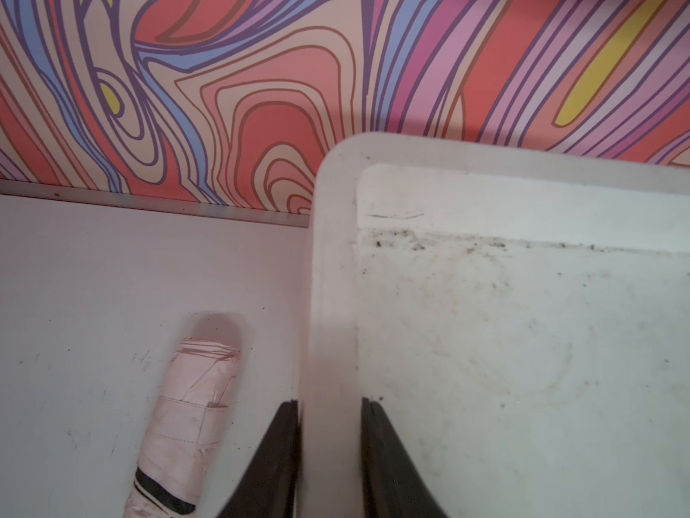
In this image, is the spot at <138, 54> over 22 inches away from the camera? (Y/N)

N.

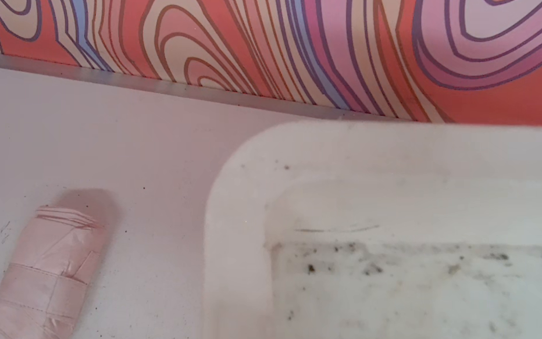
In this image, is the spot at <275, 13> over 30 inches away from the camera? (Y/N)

N.

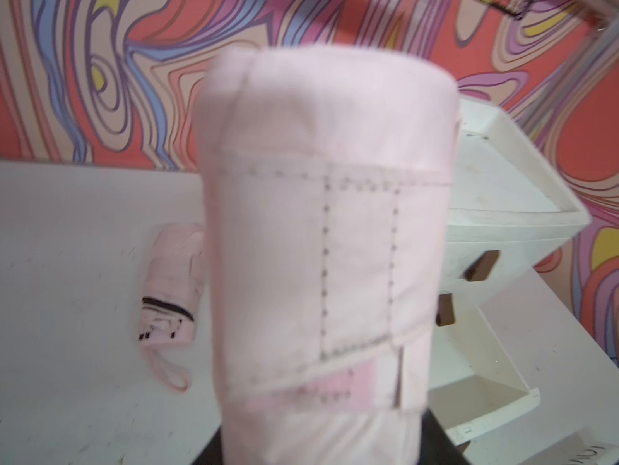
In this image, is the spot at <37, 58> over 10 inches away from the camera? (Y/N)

Y.

